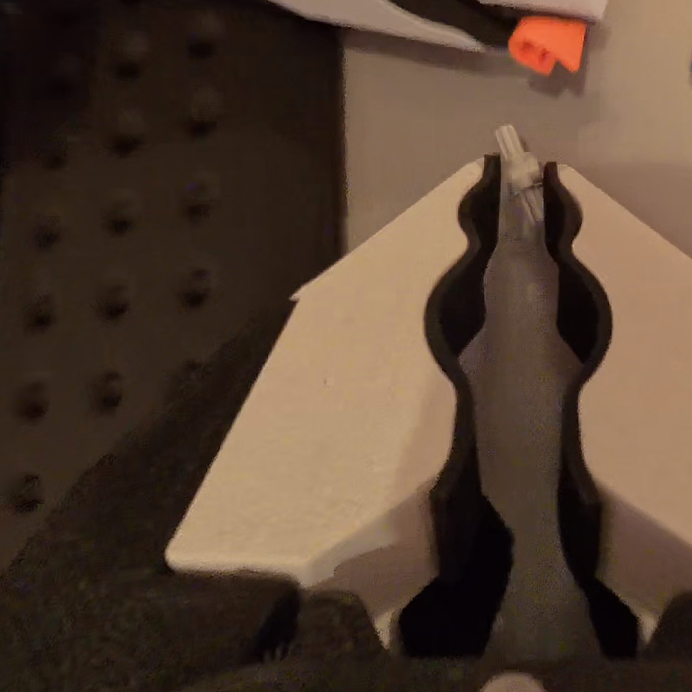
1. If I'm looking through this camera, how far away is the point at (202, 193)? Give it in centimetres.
18.2 cm
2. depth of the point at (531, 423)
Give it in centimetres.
15.7 cm
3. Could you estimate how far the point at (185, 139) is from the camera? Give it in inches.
7.4 in
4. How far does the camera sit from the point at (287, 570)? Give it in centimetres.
7.0 cm
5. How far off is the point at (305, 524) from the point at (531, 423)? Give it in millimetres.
96 mm
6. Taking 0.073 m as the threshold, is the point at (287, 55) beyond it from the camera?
yes
